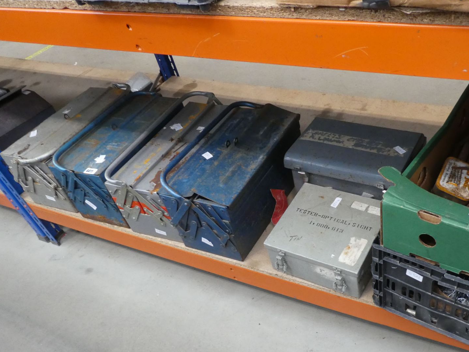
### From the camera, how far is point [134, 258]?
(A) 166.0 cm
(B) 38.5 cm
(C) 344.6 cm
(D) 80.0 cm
A

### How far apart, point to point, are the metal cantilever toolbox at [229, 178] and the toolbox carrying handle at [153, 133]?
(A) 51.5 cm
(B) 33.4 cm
B

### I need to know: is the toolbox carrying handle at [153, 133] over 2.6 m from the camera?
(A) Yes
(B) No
B

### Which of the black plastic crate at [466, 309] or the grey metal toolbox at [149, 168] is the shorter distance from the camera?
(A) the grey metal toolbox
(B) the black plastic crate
B

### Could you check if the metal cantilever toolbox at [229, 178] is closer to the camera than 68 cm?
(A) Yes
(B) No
B

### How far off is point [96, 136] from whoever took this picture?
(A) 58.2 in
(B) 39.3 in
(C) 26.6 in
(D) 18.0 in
A

